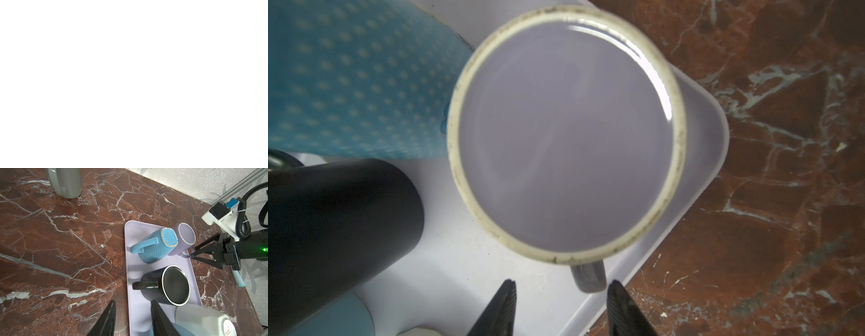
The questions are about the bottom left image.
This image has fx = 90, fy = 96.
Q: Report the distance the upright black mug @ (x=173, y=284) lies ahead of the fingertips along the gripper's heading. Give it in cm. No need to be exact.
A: 9 cm.
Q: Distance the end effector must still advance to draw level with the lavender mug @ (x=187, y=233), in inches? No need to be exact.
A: 9 in.
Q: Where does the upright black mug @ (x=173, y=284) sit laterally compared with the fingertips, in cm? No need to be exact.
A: Right by 9 cm.
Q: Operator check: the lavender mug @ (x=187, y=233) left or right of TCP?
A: Right.
